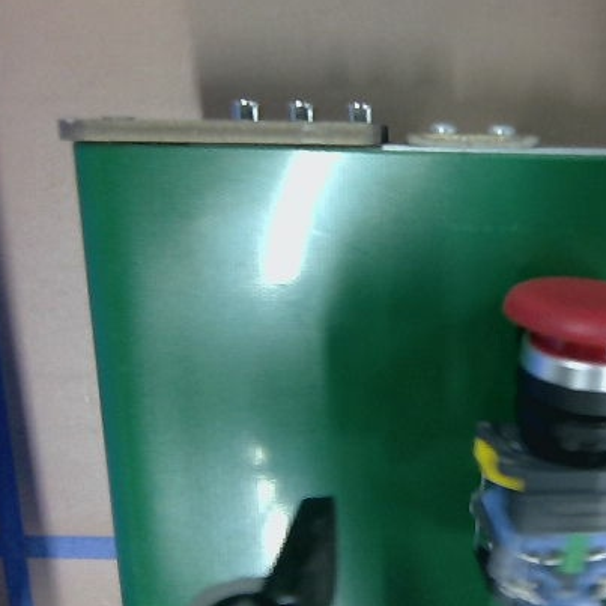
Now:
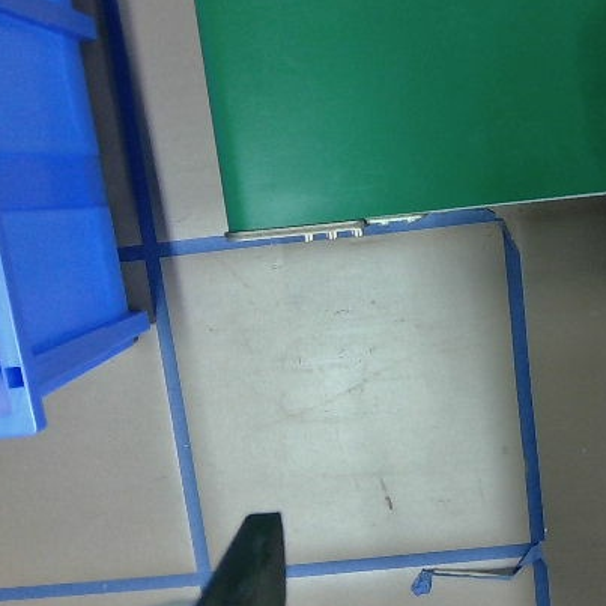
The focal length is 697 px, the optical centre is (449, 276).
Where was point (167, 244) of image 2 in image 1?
[41, 539]
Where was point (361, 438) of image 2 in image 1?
out of view
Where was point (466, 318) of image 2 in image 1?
out of view
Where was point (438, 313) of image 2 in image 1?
out of view
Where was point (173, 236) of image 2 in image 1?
[51, 529]
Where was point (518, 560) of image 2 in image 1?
out of view
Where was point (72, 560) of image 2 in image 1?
out of view
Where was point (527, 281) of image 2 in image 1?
out of view
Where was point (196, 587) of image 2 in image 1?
out of view
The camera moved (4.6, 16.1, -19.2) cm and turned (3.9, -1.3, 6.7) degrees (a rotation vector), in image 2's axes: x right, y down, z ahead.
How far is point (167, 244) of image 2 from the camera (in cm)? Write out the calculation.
Match in image 1: (41, 539)
Lens distortion: small
Corrected for the turn = (41, 539) rotated by (-3.9, 1.3, -6.7) degrees = (86, 637)
Shift in y = 637 - 244 = 393 px
Pixels from centre = 637 - 276 = 361 px
Depth = (focal length × move down - pixels from centre × move ahead) / shift = (697 × 16.1 - 361 × (-19.2)) / 393 = (11221.7 - (-6931.2)) / 393 = 18152.9 / 393 = 46.2 cm
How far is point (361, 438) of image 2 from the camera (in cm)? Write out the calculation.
Match in image 1: out of view, so can't triangulate
Estimated depth ≈ 47.9 cm
